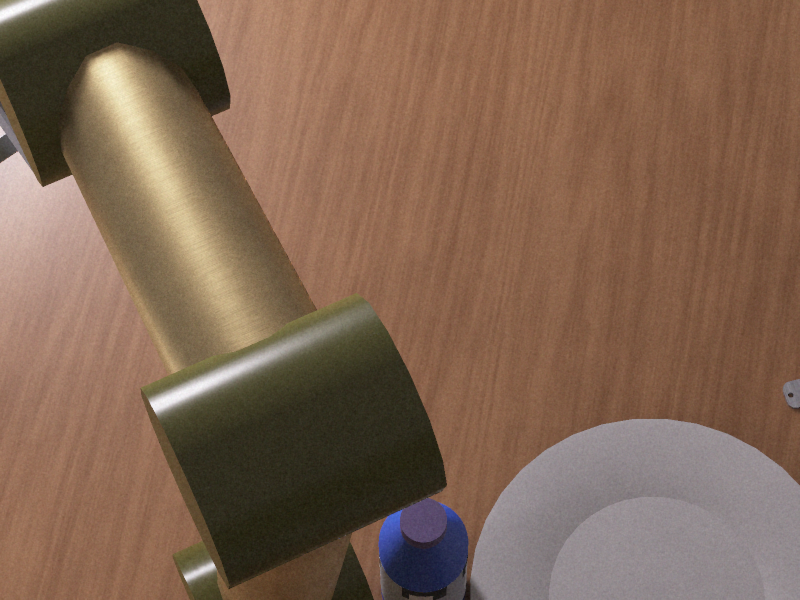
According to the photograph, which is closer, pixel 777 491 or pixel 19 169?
pixel 777 491

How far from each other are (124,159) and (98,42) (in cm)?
7.0

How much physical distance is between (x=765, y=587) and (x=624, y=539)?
0.102 m

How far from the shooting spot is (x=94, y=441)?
5.298ft

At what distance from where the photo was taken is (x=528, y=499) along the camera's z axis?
1580mm

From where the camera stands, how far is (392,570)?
1.463 metres

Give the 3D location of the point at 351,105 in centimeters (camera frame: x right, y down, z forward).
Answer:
(-3.7, -14.9, 172.6)

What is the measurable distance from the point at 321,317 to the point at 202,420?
0.227 feet

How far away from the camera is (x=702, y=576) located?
1.565 metres

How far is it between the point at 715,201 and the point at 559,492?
26.5cm

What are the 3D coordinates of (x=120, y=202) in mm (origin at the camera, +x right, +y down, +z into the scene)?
(-122, -42, 982)

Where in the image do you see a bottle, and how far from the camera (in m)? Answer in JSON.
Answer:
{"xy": [423, 553], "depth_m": 1.444}

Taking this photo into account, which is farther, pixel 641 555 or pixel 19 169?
pixel 19 169

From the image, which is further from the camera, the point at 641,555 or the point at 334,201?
the point at 334,201

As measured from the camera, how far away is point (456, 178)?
1.699 m

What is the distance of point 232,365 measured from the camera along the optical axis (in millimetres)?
901

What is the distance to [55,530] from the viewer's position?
62.51 inches

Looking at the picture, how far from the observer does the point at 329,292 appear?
1.661m
